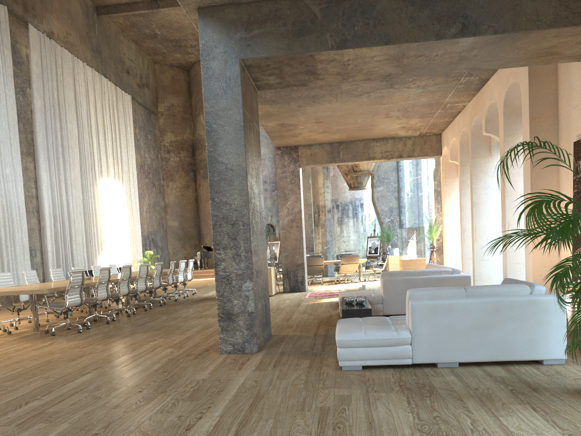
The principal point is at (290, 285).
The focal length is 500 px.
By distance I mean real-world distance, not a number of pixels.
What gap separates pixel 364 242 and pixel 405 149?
13931 millimetres

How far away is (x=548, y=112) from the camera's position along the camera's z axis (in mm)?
6816

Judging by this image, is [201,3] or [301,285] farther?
[301,285]

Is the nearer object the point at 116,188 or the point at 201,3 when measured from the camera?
the point at 201,3

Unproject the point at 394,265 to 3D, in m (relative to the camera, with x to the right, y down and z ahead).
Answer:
(3.63, -0.68, 17.41)

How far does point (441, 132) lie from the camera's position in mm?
12451

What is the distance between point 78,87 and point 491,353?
18.7m

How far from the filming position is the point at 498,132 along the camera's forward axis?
892cm

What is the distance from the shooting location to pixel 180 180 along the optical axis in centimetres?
2789

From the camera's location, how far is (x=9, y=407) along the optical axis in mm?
4056

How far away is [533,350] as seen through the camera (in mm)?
4464

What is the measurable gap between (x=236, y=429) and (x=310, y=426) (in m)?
0.48

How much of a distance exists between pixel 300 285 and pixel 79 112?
1153 cm

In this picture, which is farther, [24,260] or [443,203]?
[24,260]

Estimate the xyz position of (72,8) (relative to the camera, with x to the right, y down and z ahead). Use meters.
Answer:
(-8.16, -10.36, 18.65)

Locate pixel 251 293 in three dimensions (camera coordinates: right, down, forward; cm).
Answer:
(-44, 9, 566)

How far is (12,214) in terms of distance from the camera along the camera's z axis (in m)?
14.4

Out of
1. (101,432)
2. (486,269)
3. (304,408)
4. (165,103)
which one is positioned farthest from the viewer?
(165,103)

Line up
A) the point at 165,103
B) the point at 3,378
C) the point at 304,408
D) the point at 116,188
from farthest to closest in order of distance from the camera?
the point at 165,103 > the point at 116,188 > the point at 3,378 > the point at 304,408

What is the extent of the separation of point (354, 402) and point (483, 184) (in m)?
7.65

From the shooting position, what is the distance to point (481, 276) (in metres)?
10.1

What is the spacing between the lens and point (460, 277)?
25.2 ft

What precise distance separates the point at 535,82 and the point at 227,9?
14.0 feet
